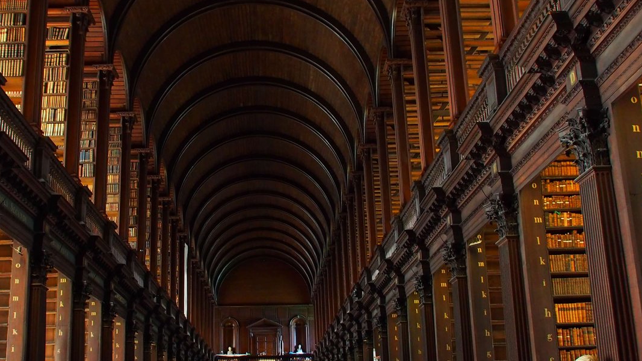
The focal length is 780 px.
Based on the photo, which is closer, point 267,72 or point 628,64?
point 628,64

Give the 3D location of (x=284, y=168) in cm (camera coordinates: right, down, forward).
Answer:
(-158, -54, 3389)

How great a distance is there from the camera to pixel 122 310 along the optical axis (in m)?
16.5

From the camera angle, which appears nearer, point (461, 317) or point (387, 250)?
point (461, 317)

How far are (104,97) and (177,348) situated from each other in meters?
12.0

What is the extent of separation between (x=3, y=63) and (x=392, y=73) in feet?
27.3

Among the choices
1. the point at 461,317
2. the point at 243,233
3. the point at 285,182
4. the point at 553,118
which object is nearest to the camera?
the point at 553,118

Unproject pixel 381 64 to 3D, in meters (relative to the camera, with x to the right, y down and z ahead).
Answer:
(1.42, -2.74, 18.51)

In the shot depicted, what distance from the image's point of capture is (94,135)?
51.0 feet

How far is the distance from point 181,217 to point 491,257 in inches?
735

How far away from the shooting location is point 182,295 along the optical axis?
28658 millimetres

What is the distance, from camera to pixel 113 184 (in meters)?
17.6

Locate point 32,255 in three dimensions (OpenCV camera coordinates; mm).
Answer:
(-4096, 1062, 10741)

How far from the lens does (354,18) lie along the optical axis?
1928 cm

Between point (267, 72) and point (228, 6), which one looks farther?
point (267, 72)

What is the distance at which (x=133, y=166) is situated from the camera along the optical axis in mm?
21055

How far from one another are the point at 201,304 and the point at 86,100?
22.4m

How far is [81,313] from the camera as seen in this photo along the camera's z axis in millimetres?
12681

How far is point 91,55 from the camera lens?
53.0 ft

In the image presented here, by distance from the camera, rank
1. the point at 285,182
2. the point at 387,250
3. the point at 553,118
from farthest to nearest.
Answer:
the point at 285,182, the point at 387,250, the point at 553,118

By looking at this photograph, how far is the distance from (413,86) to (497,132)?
834cm

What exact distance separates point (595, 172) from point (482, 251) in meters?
4.57

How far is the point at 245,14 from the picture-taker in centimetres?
2144
